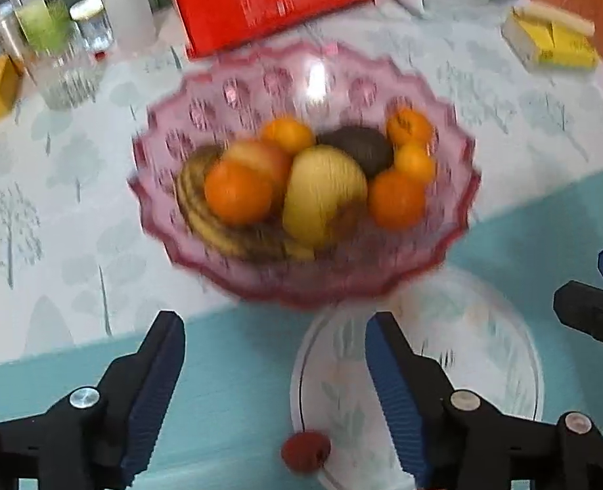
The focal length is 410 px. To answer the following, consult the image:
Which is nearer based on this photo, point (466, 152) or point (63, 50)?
point (466, 152)

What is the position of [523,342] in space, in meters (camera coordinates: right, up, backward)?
(0.186, -0.083, -0.294)

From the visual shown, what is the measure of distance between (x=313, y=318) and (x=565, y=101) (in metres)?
0.46

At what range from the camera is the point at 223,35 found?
434mm

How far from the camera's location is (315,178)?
27.9 centimetres

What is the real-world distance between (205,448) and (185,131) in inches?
10.37

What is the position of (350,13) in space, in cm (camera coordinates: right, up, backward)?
(7.9, 34.2, -52.8)

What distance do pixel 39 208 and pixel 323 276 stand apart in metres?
0.30

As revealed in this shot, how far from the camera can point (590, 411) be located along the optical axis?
0.853 ft

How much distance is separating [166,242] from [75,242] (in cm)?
13.8

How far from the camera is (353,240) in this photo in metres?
0.31

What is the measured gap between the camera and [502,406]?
0.881 feet

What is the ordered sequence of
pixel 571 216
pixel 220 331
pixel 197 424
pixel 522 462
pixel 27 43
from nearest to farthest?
pixel 522 462
pixel 197 424
pixel 220 331
pixel 571 216
pixel 27 43

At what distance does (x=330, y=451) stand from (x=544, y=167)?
0.36 meters

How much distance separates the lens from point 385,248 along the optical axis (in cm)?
29.9

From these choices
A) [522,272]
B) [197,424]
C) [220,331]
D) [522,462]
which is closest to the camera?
[522,462]

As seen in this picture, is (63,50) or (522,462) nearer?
(522,462)

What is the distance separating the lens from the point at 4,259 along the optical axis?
1.049 ft

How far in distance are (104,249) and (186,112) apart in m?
0.14

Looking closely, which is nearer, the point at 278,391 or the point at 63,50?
the point at 278,391

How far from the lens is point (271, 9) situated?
444 millimetres

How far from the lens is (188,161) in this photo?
0.30 metres

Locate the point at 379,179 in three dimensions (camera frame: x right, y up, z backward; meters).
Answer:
(0.059, 0.048, -0.297)
